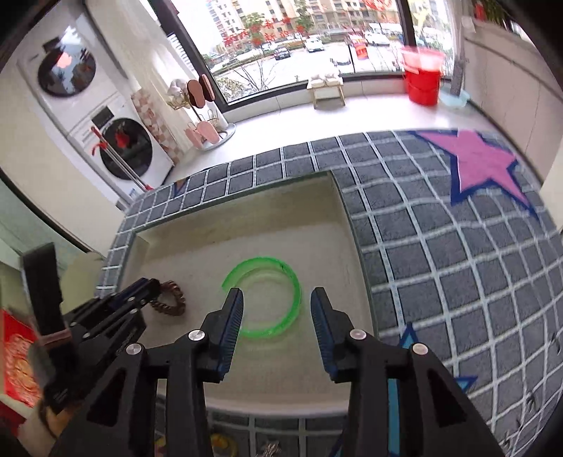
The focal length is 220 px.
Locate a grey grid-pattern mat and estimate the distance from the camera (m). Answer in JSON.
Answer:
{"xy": [440, 246], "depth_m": 0.159}

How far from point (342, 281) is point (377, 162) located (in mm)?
161

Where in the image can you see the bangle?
(267, 299)

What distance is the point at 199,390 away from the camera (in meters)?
0.054

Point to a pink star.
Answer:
[482, 165]

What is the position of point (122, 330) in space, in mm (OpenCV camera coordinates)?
(-117, 69, 125)

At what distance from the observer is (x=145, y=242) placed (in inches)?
11.23

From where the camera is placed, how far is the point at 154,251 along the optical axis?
0.927 feet

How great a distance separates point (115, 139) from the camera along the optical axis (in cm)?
106.0

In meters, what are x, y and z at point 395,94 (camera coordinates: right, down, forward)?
(1.003, -1.226, 1.297)

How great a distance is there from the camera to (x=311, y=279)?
7.40 inches

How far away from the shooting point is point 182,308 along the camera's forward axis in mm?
206

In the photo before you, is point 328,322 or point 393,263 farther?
point 393,263

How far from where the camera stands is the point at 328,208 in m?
0.220

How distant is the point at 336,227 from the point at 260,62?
1.834m

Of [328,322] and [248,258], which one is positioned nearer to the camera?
[328,322]

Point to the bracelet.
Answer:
(172, 299)

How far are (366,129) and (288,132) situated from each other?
53.0cm

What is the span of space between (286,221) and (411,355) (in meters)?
0.185

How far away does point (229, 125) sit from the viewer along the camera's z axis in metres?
1.705

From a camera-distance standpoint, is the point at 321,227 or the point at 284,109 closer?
the point at 321,227
